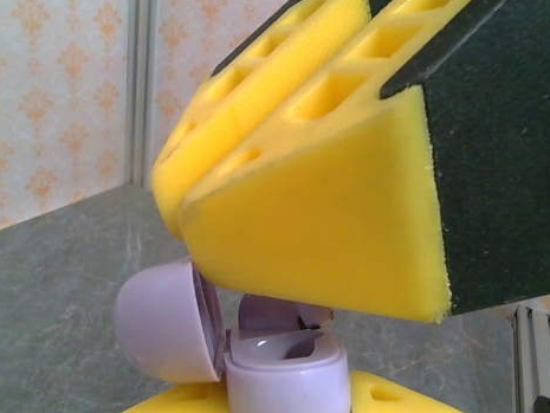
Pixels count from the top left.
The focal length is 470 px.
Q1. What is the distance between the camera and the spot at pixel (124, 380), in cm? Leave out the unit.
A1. 44.9

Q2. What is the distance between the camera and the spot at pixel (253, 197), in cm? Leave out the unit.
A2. 6.4

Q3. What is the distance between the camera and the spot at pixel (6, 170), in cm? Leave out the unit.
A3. 68.8

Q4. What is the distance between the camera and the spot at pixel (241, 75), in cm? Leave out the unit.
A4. 9.9

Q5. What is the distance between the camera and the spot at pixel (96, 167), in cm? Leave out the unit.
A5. 85.1

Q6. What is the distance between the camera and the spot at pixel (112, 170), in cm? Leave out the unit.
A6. 89.3

